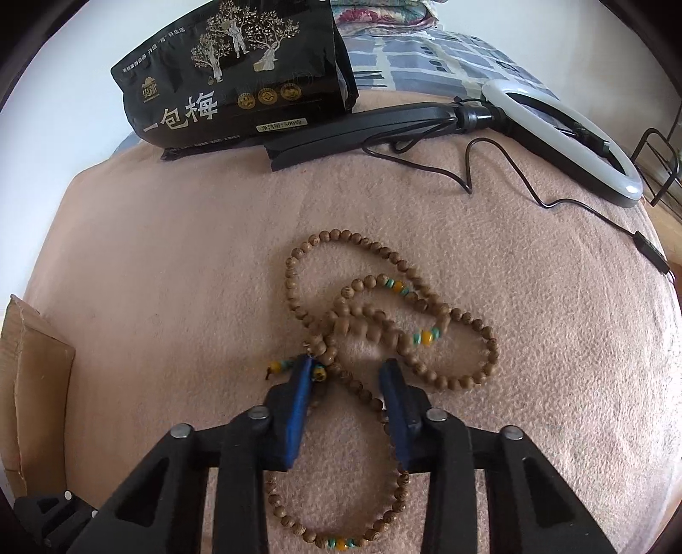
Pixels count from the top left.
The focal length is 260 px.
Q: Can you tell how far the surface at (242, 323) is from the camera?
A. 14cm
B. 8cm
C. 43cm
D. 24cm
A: A
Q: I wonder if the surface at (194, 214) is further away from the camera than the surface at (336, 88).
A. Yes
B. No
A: A
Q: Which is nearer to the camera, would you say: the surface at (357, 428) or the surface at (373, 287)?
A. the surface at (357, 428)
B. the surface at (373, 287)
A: A
